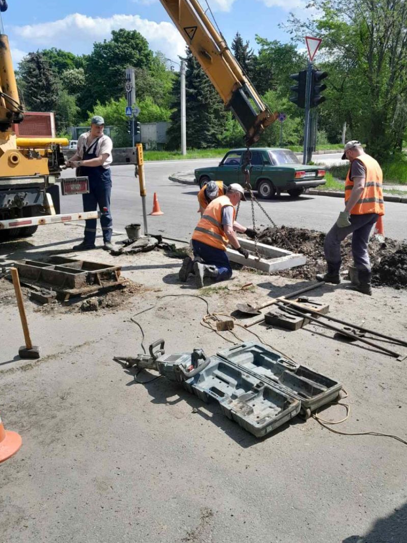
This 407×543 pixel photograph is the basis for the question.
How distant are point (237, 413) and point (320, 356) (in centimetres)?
142

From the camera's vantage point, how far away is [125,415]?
355 centimetres

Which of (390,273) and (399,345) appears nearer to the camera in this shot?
(399,345)

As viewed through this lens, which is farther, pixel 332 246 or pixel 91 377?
pixel 332 246

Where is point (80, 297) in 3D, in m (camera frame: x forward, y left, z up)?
(6.11, 1.60, -0.34)

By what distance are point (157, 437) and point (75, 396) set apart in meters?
0.94

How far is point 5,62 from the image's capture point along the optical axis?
25.6 ft

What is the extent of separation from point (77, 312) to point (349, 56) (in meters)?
20.3

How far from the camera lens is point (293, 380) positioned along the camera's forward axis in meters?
3.74

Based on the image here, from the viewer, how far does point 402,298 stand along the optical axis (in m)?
5.87

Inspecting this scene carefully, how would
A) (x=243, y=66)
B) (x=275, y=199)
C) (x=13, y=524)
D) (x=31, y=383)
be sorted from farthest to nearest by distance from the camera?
1. (x=243, y=66)
2. (x=275, y=199)
3. (x=31, y=383)
4. (x=13, y=524)

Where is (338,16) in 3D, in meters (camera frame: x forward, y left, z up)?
(20.95, -6.14, 11.55)

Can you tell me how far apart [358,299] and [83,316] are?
341 cm

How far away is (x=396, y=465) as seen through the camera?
116 inches

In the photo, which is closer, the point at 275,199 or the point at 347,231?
the point at 347,231

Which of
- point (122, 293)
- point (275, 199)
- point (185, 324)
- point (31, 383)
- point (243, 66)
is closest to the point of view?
point (31, 383)

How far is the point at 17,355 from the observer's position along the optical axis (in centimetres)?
464

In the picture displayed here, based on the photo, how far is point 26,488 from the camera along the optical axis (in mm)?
2840

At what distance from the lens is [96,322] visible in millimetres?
5378

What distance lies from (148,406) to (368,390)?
178 cm

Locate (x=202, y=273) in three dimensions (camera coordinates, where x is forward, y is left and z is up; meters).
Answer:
(6.38, 0.01, -0.03)

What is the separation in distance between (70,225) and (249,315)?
709cm

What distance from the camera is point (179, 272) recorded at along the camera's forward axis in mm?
7107
